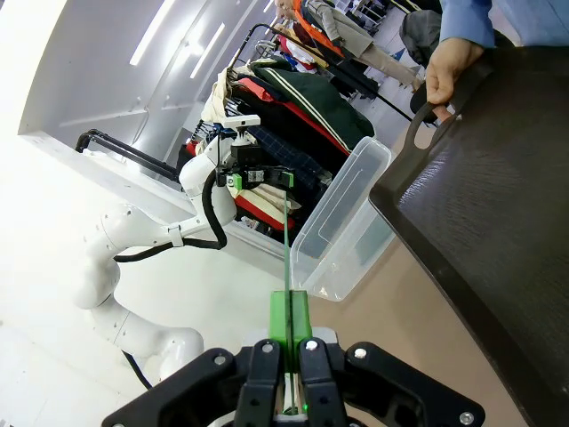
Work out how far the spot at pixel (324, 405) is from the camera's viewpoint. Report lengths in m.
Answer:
0.08
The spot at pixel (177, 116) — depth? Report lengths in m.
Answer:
5.24
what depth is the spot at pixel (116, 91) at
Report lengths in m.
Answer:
2.69
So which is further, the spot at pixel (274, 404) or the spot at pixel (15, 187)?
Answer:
spot at pixel (15, 187)
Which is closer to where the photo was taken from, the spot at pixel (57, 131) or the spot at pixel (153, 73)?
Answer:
spot at pixel (57, 131)
